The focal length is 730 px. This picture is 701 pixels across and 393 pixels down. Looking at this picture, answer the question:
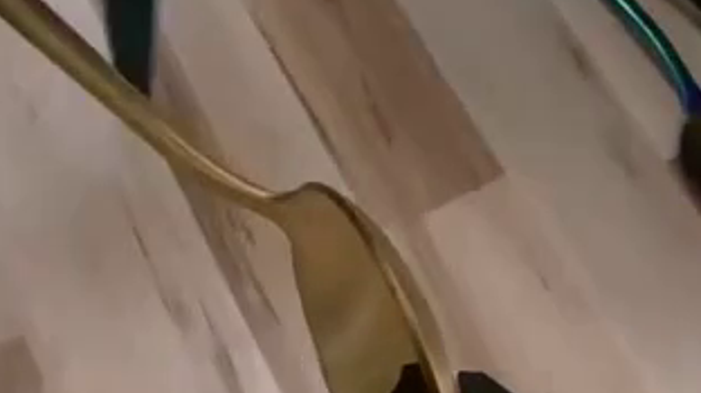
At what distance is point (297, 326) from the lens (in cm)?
20.4

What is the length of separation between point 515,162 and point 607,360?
0.209 ft

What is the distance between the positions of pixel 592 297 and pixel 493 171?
1.84 inches

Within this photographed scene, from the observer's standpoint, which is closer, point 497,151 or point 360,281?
point 360,281

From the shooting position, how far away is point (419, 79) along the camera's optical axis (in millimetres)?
231

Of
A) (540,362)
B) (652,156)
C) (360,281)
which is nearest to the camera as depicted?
(360,281)

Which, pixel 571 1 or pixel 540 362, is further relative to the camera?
pixel 571 1

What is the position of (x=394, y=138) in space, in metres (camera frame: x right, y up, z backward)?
(0.014, 0.017, -0.224)

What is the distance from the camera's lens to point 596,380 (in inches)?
7.61

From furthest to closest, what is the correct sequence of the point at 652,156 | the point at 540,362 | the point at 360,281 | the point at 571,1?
the point at 571,1 > the point at 652,156 > the point at 540,362 > the point at 360,281

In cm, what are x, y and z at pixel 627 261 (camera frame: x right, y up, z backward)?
(8.0, -1.9, -20.5)

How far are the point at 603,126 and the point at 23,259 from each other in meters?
0.176

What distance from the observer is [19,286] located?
213 mm

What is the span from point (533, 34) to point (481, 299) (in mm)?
88

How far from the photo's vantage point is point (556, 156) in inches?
8.61

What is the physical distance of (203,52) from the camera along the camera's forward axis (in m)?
0.238

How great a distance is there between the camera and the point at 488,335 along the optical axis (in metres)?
0.200

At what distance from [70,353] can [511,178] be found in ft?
0.446

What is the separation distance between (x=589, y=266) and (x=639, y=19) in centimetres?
8.2

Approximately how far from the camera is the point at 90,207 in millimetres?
221

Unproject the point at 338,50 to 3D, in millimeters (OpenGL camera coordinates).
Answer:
(-3, 45, -236)

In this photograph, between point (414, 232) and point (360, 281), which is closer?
point (360, 281)

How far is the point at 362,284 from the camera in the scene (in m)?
0.115
